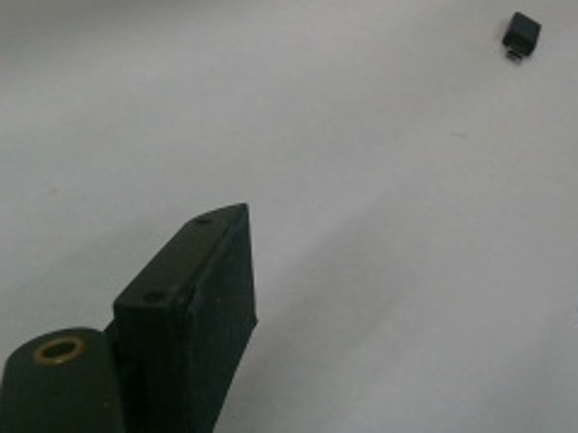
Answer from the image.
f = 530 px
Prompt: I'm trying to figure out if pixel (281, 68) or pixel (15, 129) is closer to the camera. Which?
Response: Pixel (15, 129)

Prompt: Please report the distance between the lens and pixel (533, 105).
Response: 213 millimeters

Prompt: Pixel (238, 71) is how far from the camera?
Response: 186 millimeters

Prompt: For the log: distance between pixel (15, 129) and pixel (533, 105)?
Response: 189 millimeters

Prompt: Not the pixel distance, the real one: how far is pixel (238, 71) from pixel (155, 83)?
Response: 28 millimeters

